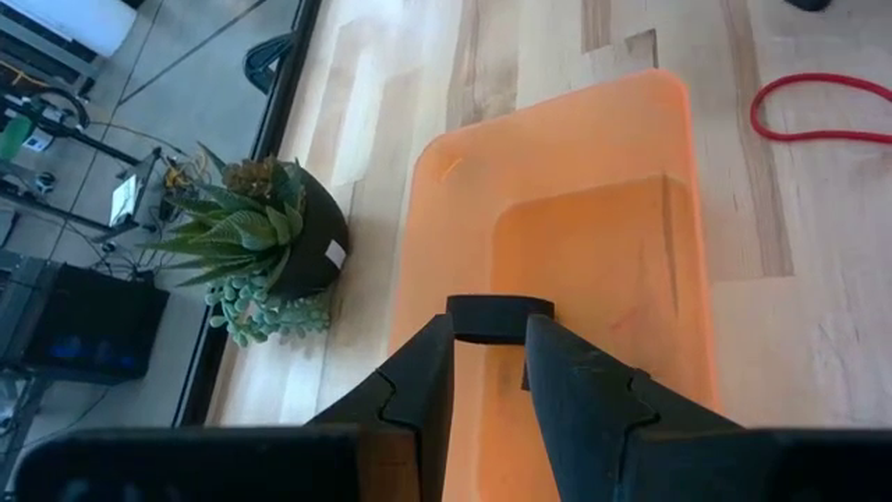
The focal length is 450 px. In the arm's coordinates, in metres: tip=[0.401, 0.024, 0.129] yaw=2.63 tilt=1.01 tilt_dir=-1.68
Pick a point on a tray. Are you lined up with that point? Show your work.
Tray: at (586, 251)
Where the gripper would land, going straight down: (620, 419)
Error right in the picture ≈ 0.000 m
Error up in the picture ≈ 0.081 m
Picture right, in the arm's axes = (cos(yaw), sin(yaw)) = (cos(2.63), sin(2.63)) = (-0.872, 0.490)
Picture up, in the arm's axes = (-sin(yaw), cos(yaw)) = (-0.490, -0.872)
Move = error right * picture right + error up * picture up = 0.000 * (-0.872, 0.490) + 0.081 * (-0.490, -0.872) = (-0.040, -0.071) m
Goal = tip + move = (0.401, 0.024) + (-0.040, -0.071) = (0.361, -0.047) m
Distance to move = sqrt((-0.040)^2 + (-0.071)^2) = 0.081 m
Lined up (within 0.02 m)? 0.081 >= 0.02, so no
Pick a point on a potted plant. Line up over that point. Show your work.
Potted plant: at (258, 246)
Where the gripper would land, going straight down: (620, 419)
Error right in the picture ≈ -0.166 m
Error up in the picture ≈ 0.099 m
Picture right, in the arm's axes = (cos(yaw), sin(yaw)) = (cos(2.63), sin(2.63)) = (-0.872, 0.490)
Picture up, in the arm's axes = (-sin(yaw), cos(yaw)) = (-0.490, -0.872)
Move = error right * picture right + error up * picture up = -0.166 * (-0.872, 0.490) + 0.099 * (-0.490, -0.872) = (0.096, -0.168) m
Goal = tip + move = (0.401, 0.024) + (0.096, -0.168) = (0.497, -0.144) m
Distance to move = sqrt(0.096^2 + (-0.168)^2) = 0.193 m
Lined up already (within 0.02 m)? 0.193 >= 0.02, so no
